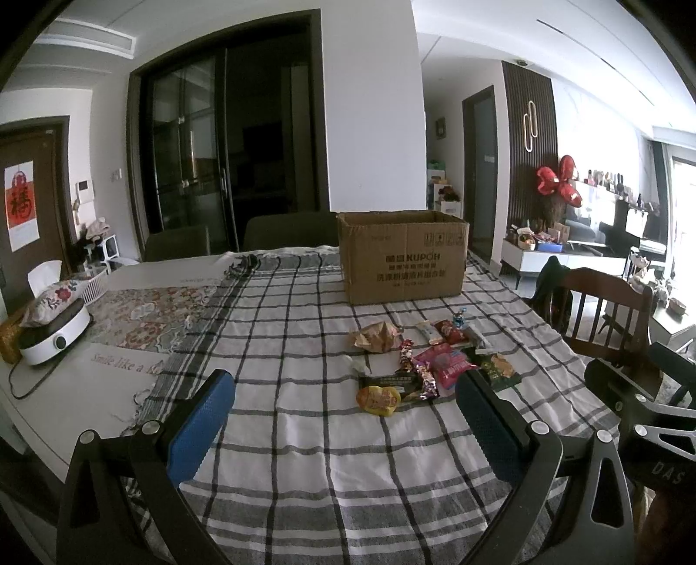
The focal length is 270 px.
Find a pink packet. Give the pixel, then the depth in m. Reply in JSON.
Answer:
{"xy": [448, 364], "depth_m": 0.295}

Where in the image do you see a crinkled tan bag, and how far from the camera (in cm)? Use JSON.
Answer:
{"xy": [376, 336], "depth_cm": 35.6}

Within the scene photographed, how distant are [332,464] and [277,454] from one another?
0.180 ft

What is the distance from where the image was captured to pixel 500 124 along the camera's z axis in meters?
1.959

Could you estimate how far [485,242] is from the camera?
2896mm

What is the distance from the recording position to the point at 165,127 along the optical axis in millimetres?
1354

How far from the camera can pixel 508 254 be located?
2.208m

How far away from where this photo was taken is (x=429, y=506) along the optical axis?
0.163 m

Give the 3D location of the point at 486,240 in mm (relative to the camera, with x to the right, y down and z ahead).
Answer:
(1706, -674, 2873)

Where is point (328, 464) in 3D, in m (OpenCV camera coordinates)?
(-0.015, 0.156, 0.212)

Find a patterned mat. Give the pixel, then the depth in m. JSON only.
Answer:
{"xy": [148, 313], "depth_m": 0.503}

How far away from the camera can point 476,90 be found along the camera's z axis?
2203 mm

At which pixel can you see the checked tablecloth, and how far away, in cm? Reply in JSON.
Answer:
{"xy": [304, 439], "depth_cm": 24.0}

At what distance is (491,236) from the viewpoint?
270.9 centimetres

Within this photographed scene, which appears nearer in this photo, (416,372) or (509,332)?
(416,372)

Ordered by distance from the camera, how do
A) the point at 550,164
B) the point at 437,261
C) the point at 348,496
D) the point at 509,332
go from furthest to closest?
1. the point at 550,164
2. the point at 437,261
3. the point at 509,332
4. the point at 348,496

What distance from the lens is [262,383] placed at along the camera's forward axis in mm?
316

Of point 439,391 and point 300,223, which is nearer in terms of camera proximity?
point 439,391

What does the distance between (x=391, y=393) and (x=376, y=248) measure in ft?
0.830

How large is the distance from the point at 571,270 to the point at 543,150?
8.001 feet

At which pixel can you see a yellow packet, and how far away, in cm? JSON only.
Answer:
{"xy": [378, 400], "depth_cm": 26.4}

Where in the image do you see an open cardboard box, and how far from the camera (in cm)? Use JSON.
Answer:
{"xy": [402, 258], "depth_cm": 45.5}

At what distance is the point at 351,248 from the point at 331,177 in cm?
119.8
